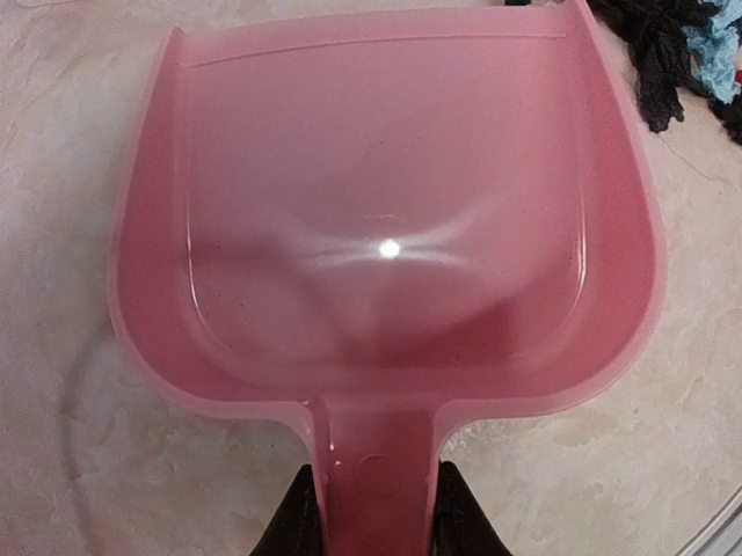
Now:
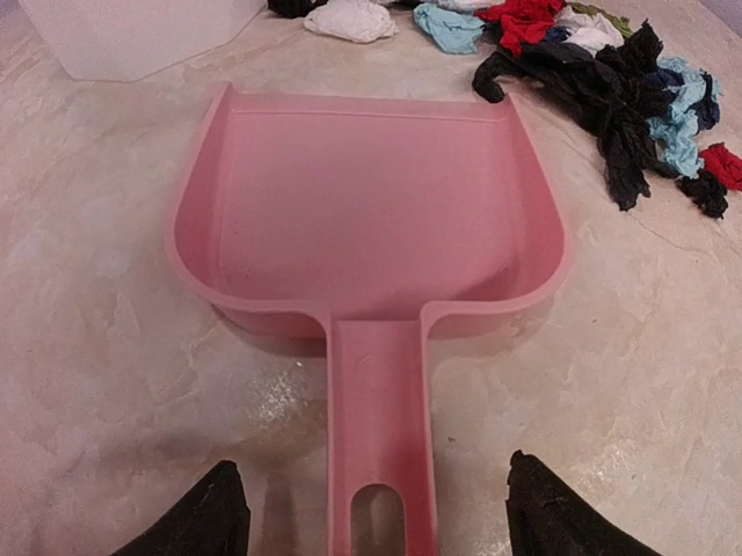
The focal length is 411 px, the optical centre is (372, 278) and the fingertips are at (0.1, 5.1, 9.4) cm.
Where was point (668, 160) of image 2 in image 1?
[703, 79]
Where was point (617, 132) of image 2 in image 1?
[652, 43]
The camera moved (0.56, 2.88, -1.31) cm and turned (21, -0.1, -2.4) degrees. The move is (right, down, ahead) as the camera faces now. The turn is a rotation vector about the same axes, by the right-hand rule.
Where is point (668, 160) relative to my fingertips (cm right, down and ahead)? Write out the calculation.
Match in image 1: (703, 79)
Lens distortion: too large to triangulate
Depth ≈ 17.5 cm
Right of the camera ≈ 16.0 cm
Down from the camera ≈ -6.4 cm
Offset = (right, down, depth) − fingertips = (16.0, -6.4, 17.5) − (0.1, 5.1, 9.4) = (15.9, -11.5, 8.1) cm
Between the fingers? no
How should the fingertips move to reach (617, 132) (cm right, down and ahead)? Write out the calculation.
Match in image 1: (652, 43)
Lens distortion: too large to triangulate
Depth ≈ 17.5 cm
Right of the camera ≈ 12.6 cm
Down from the camera ≈ -7.5 cm
Offset = (right, down, depth) − fingertips = (12.6, -7.5, 17.5) − (0.1, 5.1, 9.4) = (12.5, -12.6, 8.1) cm
Between the fingers? no
